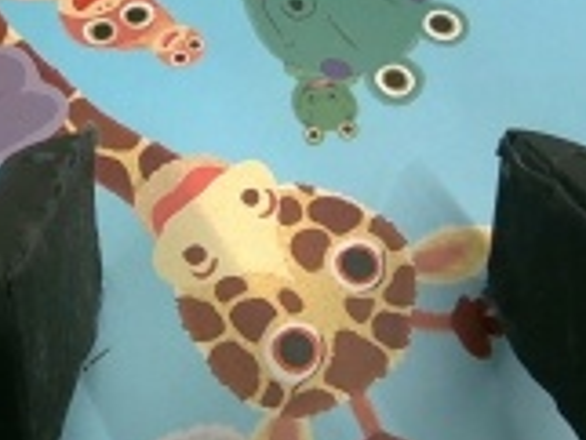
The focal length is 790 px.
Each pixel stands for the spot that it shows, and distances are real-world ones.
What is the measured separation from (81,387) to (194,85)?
0.160 ft

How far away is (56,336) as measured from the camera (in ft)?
0.239

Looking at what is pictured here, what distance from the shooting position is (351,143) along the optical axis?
0.393 ft

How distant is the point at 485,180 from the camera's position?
118 millimetres

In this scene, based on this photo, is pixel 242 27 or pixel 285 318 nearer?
pixel 285 318

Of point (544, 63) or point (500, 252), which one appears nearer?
point (500, 252)

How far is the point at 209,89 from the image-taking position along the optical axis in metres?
0.122

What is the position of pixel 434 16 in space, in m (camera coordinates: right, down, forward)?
(0.024, -0.034, 0.131)

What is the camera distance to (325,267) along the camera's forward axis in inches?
4.36

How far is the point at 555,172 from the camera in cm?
8.4

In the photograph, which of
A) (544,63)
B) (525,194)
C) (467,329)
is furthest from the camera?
(544,63)

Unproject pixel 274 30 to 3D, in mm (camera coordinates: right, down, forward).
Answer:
(-3, -31, 128)

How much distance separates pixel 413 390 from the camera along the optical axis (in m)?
0.104

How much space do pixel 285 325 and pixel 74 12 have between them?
2.50 inches

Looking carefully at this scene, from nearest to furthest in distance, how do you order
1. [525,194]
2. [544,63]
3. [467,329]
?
[525,194] → [467,329] → [544,63]

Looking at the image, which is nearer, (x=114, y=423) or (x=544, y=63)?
(x=114, y=423)

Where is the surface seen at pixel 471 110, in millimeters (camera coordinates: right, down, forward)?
(27, -17, 124)

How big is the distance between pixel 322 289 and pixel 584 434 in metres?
0.040

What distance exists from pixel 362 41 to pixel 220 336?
0.177 ft

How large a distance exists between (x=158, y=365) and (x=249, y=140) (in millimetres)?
36

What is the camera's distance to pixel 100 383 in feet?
0.334

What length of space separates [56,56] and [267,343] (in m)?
0.058

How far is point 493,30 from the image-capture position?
0.131 metres
